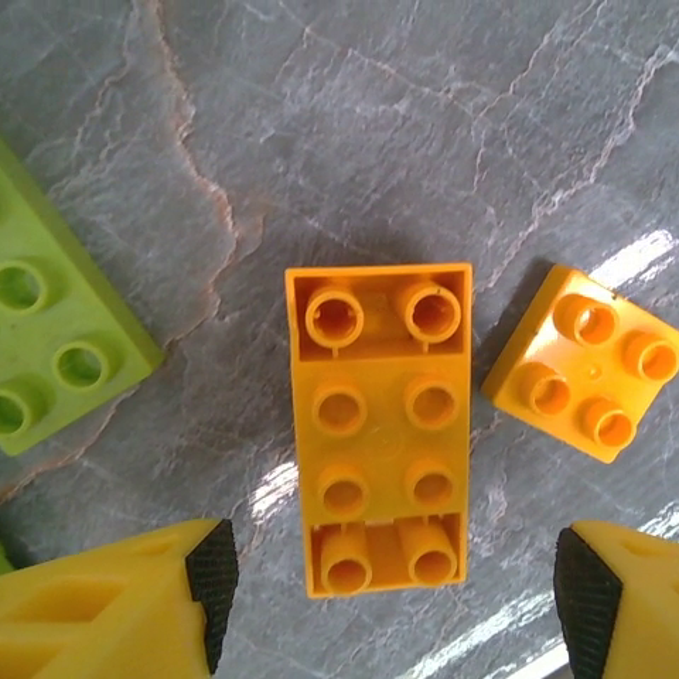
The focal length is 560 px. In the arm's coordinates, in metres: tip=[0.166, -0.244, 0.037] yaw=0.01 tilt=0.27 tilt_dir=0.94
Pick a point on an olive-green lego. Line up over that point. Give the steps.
Olive-green lego: pixel (20, 318)
Where the gripper would land: (387, 515)
Gap right in the picture ≈ -0.062 m
Gap up in the picture ≈ 0.038 m
Picture right, in the arm's axes = (cos(yaw), sin(yaw)) = (cos(0.01), sin(0.01)) = (1.000, 0.010)
Picture up, in the arm's axes = (-sin(yaw), cos(yaw)) = (-0.010, 1.000)
Move = gap right · picture right + gap up · picture up = -0.062 · (1.000, 0.010) + 0.038 · (-0.010, 1.000) = (-0.062, 0.037) m
Goal = tip + move = (0.166, -0.244) + (-0.062, 0.037) = (0.104, -0.207) m
Distance to move = √((-0.062)² + 0.037²) = 0.072 m
Lined up already (within 0.02 m)? 0.072 ≥ 0.02, so no
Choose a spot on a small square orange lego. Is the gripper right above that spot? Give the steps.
Small square orange lego: pixel (587, 362)
Where the gripper would land: (387, 515)
Gap right in the picture ≈ 0.043 m
Gap up in the picture ≈ 0.024 m
Picture right, in the arm's axes = (cos(yaw), sin(yaw)) = (cos(0.01), sin(0.01)) = (1.000, 0.010)
Picture up, in the arm's axes = (-sin(yaw), cos(yaw)) = (-0.010, 1.000)
Move = gap right · picture right + gap up · picture up = 0.043 · (1.000, 0.010) + 0.024 · (-0.010, 1.000) = (0.043, 0.024) m
Goal = tip + move = (0.166, -0.244) + (0.043, 0.024) = (0.209, -0.220) m
Distance to move = √(0.043² + 0.024²) = 0.049 m
Lined up (within 0.02 m)? 0.049 ≥ 0.02, so no
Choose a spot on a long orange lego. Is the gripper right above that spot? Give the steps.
Long orange lego: pixel (379, 425)
Where the gripper would land: (387, 515)
Gap right in the picture ≈ -0.001 m
Gap up in the picture ≈ 0.018 m
Picture right, in the arm's axes = (cos(yaw), sin(yaw)) = (cos(0.01), sin(0.01)) = (1.000, 0.010)
Picture up, in the arm's axes = (-sin(yaw), cos(yaw)) = (-0.010, 1.000)
Move = gap right · picture right + gap up · picture up = -0.001 · (1.000, 0.010) + 0.018 · (-0.010, 1.000) = (-0.001, 0.018) m
Goal = tip + move = (0.166, -0.244) + (-0.001, 0.018) = (0.165, -0.226) m
Distance to move = √((-0.001)² + 0.018²) = 0.018 m
Lined up (within 0.02 m)? 0.018 < 0.02, so yes
